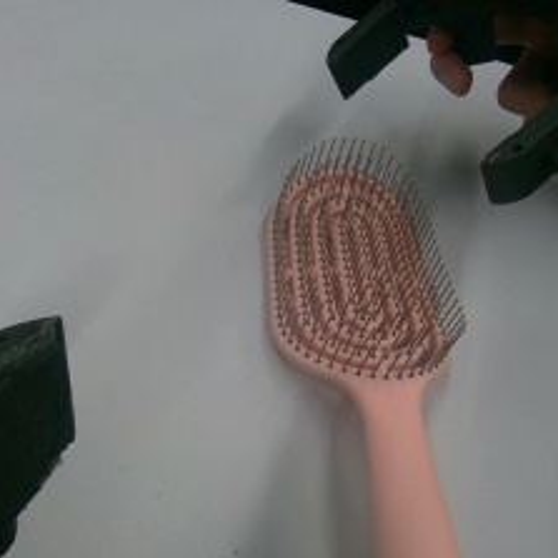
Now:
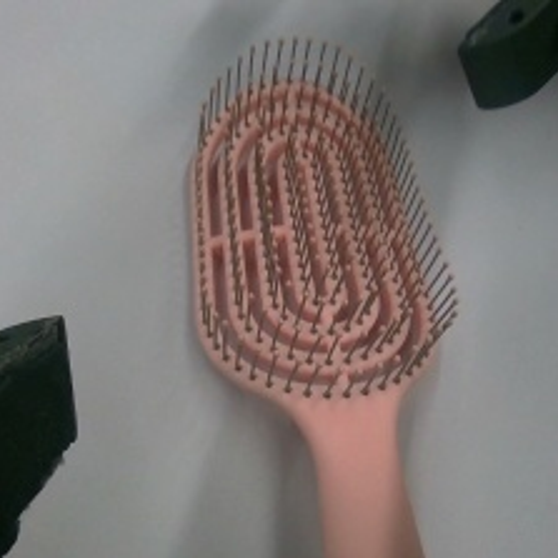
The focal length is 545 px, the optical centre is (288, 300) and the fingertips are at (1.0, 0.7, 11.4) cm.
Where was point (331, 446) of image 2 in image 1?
[376, 411]
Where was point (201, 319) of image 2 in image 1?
[276, 323]
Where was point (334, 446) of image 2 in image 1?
[378, 411]
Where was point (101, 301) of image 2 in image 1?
[196, 313]
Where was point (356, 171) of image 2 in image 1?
[391, 236]
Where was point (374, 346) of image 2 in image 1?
[404, 350]
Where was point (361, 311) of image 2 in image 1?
[395, 327]
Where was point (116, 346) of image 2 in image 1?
[209, 339]
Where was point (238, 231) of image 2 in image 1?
[305, 267]
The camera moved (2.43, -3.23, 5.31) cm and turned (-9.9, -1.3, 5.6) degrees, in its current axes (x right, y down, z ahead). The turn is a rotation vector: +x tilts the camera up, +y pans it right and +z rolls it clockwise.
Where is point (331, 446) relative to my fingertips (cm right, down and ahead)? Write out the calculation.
Same point in image 1: (376, 411)
Lens distortion: small
With the camera's turn undone = (376, 411) rotated by (9.9, 1.3, -5.6) degrees = (393, 306)
Disparity in y = 306 − 446 = -140 px
Pixels from centre = 306 − 300 = 6 px
Depth = (focal length × move down − pixels from centre × move ahead) ÷ disparity = (545 × (-3.23) − 6 × 5.31) ÷ (-140) = (-1760.35 − 31.86) ÷ (-140) = -1792.21 ÷ (-140) = 12.8 cm
Right of the camera = (x − centre x) × depth ÷ focal length = (331 − 288) × 12.8 ÷ 545 = 1.0 cm
Down from the camera = (y − centre y) × depth ÷ focal length = (446 − 300) × 12.8 ÷ 545 = 3.4 cm
From the fingertips = (right, down, depth) − fingertips = (1.0, 3.4, 12.8) − (1.0, 0.7, 11.4) = (0.0, 2.7, 1.4) cm
Between the fingers? no
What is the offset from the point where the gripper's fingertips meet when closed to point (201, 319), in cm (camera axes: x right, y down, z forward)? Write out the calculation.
Same point in image 1: (276, 323)
Lens distortion: small
With the camera's turn undone = (276, 323) rotated by (9.9, 1.3, -5.6) degrees = (286, 229)
Disparity in y = 229 − 319 = -90 px
Pixels from centre = 229 − 300 = -71 px
Depth = (focal length × move down − pixels from centre × move ahead) ÷ disparity = (545 × (-3.23) − (-71) × 5.31) ÷ (-90) = (-1760.35 − (-377.01)) ÷ (-90) = -1383.34 ÷ (-90) = 15.4 cm
Right of the camera = (x − centre x) × depth ÷ focal length = (201 − 288) × 15.4 ÷ 545 = -2.5 cm
Down from the camera = (y − centre y) × depth ÷ focal length = (319 − 300) × 15.4 ÷ 545 = 0.5 cm
From the fingertips = (right, down, depth) − fingertips = (-2.5, 0.5, 15.4) − (1.0, 0.7, 11.4) = (-3.5, -0.2, 4.0) cm
Between the fingers? no
